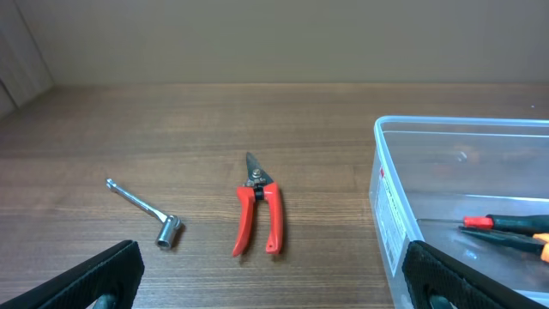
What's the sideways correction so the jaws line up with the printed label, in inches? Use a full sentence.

Laterally, the printed label lies away from the gripper tips by 4 in right.

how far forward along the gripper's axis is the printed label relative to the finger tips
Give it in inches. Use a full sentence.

Projected onto the approach axis, the distance from the fingertips to the printed label comes to 4 in.

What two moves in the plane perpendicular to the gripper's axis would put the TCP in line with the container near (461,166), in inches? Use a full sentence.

It's 8 in right and 3 in down in the gripper's frame.

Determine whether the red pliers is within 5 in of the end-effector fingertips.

no

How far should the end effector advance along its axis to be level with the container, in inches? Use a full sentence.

In the gripper's forward direction, the gap from the tips to the container measures 8 in.

